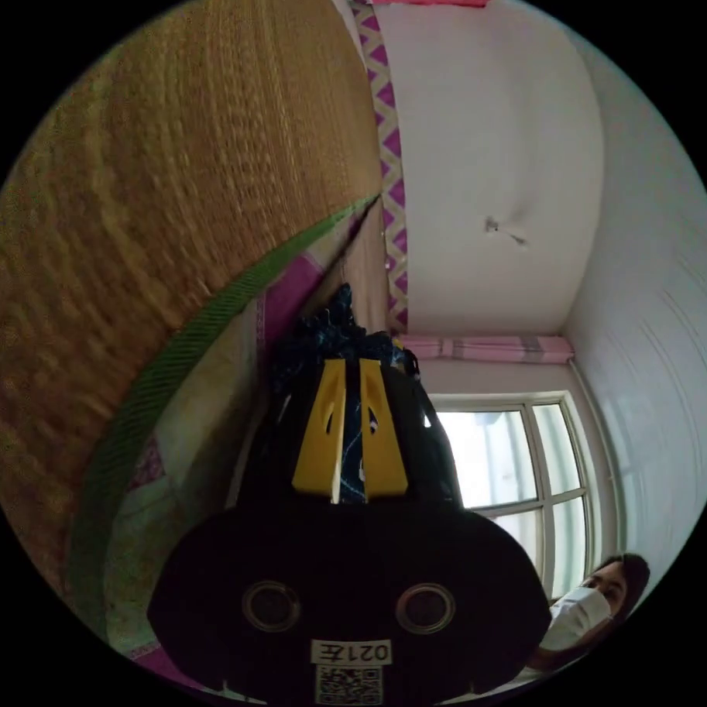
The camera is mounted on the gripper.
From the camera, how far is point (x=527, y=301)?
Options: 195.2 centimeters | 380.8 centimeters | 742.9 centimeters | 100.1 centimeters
195.2 centimeters
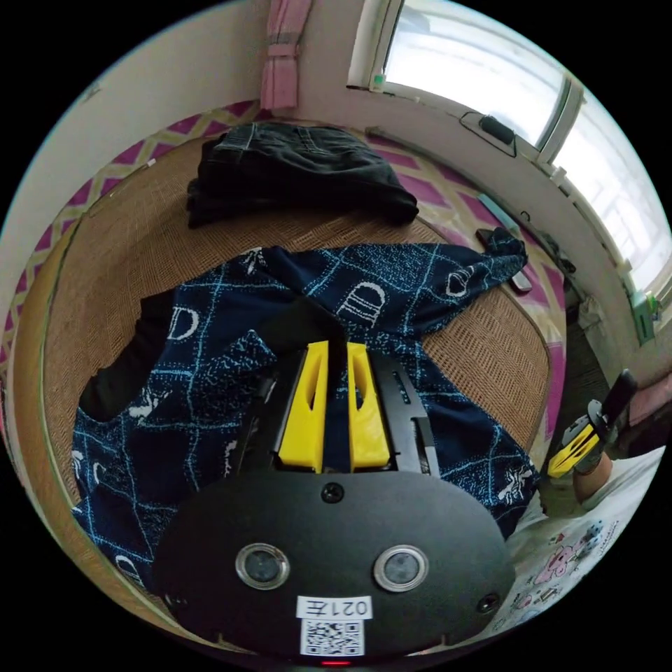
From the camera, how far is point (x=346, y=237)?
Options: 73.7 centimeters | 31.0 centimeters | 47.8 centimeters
31.0 centimeters
